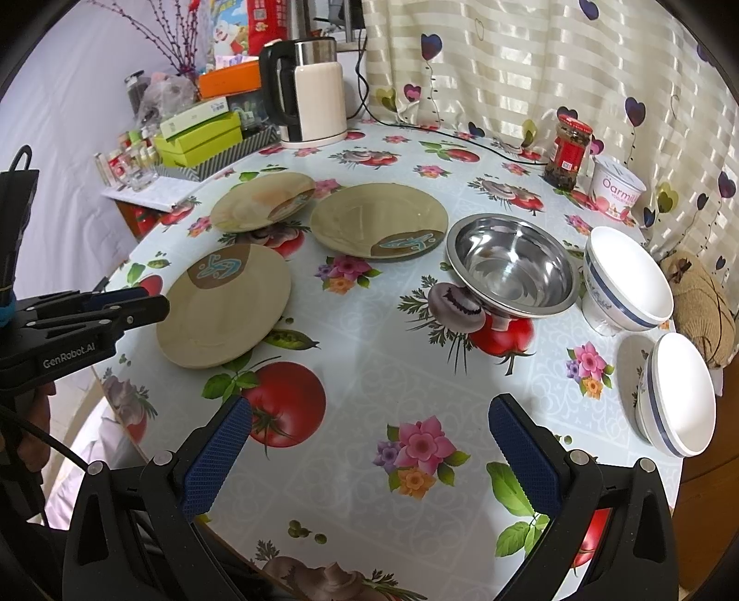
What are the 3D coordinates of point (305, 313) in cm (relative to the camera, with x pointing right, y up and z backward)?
(-5.4, 0.1, -23.9)

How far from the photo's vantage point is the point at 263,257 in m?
0.27

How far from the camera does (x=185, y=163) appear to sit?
17.09 inches

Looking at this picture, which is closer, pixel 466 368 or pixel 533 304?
pixel 466 368

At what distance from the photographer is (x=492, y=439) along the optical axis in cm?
16.8

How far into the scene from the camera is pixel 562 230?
307 mm

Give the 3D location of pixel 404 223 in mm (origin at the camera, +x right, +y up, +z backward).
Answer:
(39, 98, -295)

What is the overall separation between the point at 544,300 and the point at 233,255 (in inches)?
12.38

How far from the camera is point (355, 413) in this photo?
0.611ft

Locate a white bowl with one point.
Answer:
[624, 282]

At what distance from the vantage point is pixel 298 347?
0.22m

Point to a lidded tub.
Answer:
(617, 192)

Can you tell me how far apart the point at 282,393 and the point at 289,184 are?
295 millimetres

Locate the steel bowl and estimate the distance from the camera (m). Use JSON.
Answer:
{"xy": [513, 266], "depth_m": 0.256}

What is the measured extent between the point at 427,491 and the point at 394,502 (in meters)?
0.02

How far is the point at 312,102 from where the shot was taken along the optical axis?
1.351ft

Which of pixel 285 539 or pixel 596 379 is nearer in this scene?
pixel 285 539

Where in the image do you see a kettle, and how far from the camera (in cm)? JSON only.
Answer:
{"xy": [310, 93], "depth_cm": 39.6}

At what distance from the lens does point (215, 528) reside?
132mm

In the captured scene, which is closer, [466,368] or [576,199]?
[466,368]

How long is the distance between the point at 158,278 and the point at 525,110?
0.71 m
